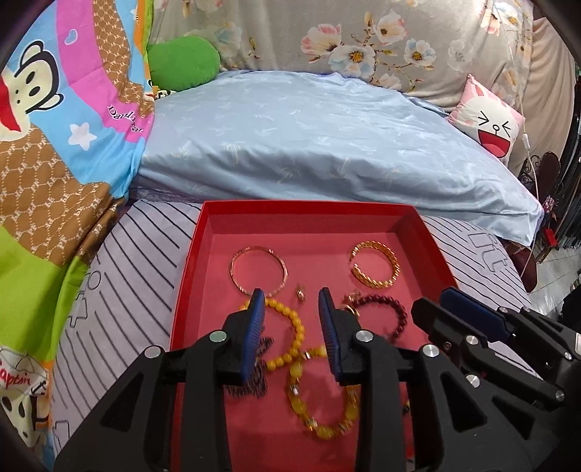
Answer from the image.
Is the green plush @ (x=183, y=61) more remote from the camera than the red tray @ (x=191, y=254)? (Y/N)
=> Y
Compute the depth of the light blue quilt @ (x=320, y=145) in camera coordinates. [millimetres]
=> About 347 mm
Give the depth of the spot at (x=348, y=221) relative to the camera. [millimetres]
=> About 248 mm
